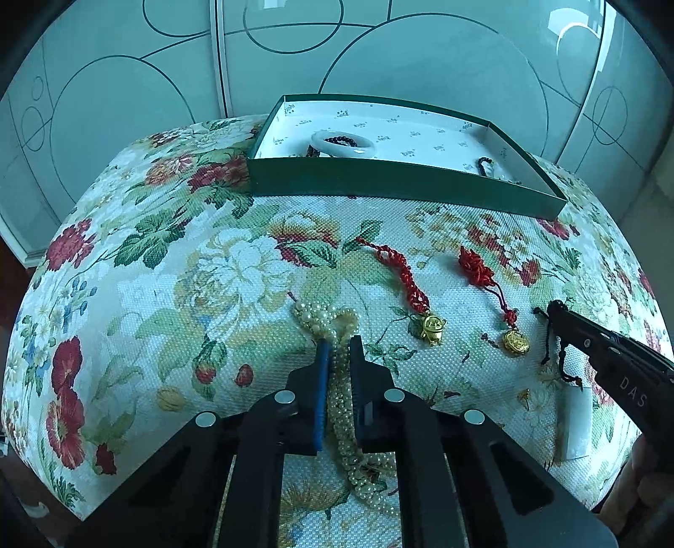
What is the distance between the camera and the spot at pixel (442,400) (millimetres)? 118 mm.
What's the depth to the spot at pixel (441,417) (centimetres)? 7.2 cm.
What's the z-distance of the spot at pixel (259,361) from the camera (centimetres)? 12.5 cm.
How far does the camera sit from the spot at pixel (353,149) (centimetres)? 21.4 cm.
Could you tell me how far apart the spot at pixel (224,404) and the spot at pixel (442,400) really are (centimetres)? 11.2 cm.
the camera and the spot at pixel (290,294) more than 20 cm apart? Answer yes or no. No.
